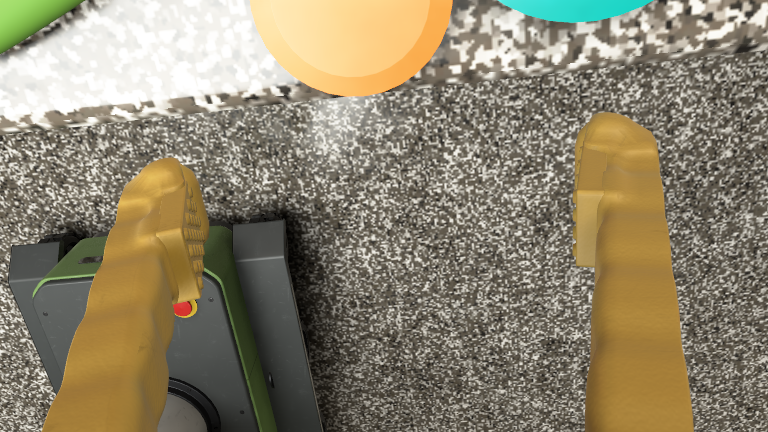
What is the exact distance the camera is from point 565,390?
140.7cm

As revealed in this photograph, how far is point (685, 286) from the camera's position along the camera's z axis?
1.28m

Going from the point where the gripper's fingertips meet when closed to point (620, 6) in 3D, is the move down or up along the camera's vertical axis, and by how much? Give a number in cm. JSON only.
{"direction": "up", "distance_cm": 8.1}

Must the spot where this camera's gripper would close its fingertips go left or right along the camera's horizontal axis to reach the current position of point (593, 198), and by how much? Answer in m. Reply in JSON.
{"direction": "right", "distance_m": 0.042}

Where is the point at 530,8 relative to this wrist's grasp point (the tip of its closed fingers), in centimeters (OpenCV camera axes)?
(6.3, -8.0, 11.0)

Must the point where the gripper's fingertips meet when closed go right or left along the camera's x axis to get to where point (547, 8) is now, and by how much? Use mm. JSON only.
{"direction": "right", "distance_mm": 71}

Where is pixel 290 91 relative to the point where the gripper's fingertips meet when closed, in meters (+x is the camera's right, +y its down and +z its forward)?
(-0.046, -0.051, 0.143)

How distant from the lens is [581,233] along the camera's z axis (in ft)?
0.44

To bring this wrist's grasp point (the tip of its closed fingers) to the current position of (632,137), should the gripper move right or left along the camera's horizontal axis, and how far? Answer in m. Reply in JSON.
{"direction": "right", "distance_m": 0.057}

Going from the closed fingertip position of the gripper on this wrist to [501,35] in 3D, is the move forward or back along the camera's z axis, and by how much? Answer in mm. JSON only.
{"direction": "forward", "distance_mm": 126}

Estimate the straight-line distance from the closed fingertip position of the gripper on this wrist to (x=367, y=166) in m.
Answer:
1.02

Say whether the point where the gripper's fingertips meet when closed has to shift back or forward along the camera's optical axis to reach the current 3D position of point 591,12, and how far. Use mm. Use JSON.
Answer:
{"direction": "forward", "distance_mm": 109}

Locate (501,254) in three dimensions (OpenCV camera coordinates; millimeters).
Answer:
(228, 75, 1264)

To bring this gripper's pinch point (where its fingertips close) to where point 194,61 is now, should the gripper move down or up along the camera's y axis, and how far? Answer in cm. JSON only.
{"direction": "up", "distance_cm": 6.4}

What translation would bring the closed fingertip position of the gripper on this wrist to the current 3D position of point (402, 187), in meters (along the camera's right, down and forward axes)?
(0.034, -0.043, 1.035)

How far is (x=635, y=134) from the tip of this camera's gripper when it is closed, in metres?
0.06

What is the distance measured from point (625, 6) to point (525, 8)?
4.3cm

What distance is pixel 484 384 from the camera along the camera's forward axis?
1.41 meters
